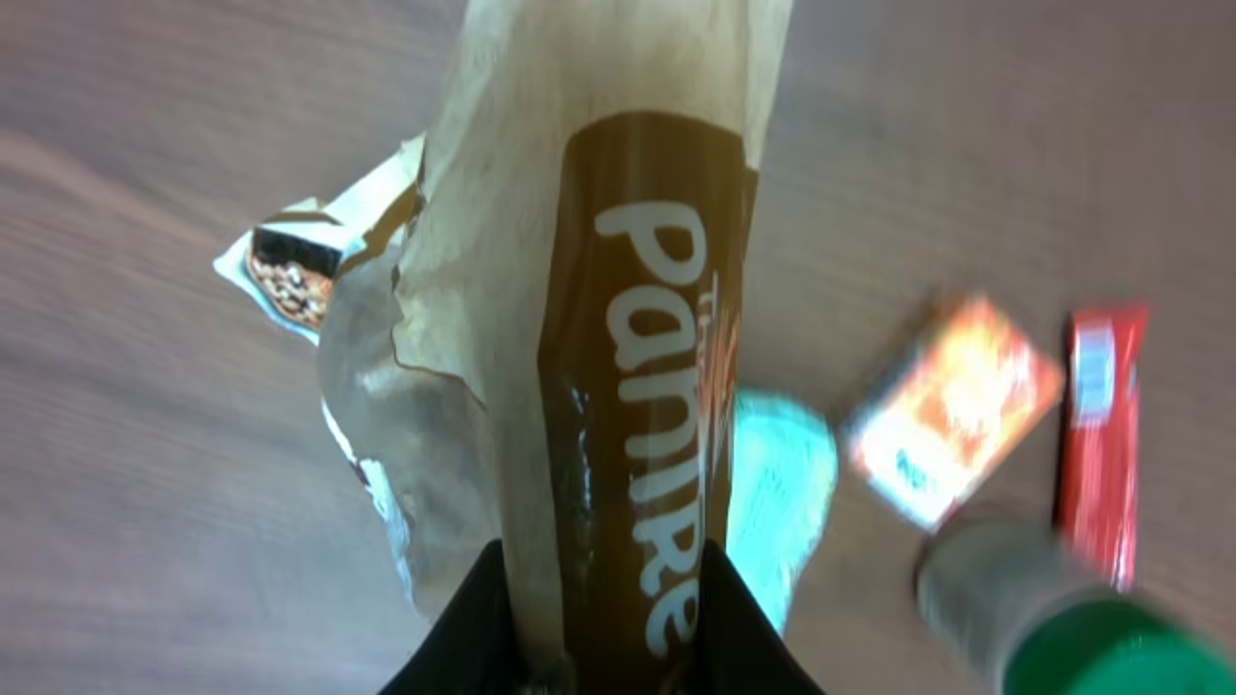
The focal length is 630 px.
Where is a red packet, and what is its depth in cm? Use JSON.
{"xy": [1105, 336], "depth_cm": 25.6}
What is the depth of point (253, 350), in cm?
23.2
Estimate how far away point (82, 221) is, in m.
0.216
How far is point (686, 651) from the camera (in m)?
0.065
